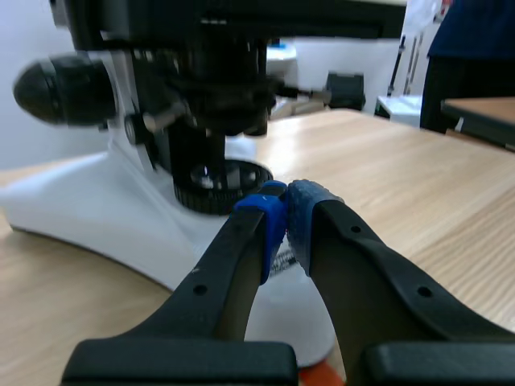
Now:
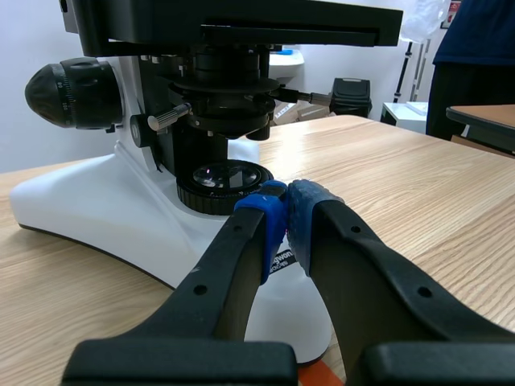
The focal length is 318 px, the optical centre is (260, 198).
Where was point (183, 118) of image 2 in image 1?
[180, 116]
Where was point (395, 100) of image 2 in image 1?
[389, 94]
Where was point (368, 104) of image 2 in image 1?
[362, 98]
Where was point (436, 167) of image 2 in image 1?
[432, 162]
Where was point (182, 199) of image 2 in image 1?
[179, 199]
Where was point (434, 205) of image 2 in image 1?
[431, 201]
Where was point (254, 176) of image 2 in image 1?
[253, 176]
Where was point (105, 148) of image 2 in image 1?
[99, 147]
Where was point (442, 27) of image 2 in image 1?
[435, 20]
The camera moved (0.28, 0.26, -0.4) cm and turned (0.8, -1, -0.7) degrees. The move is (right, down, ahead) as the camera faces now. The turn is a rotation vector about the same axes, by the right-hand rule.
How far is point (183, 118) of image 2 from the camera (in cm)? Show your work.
Same point in image 1: (180, 116)
Lens distortion: small
Corrected for the turn = (180, 116) rotated by (-0.8, 1, 0.7) degrees = (187, 120)
Shift in x = 187 - 183 = 4 px, too small to triangulate
Depth ~ 20.9 cm
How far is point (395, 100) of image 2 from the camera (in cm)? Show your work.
Same point in image 1: (389, 94)
Lens distortion: small
Corrected for the turn = (389, 94) rotated by (-0.8, 1, 0.7) degrees = (396, 100)
Shift in x = 396 - 395 = 1 px, too small to triangulate
Depth ~ 251.0 cm
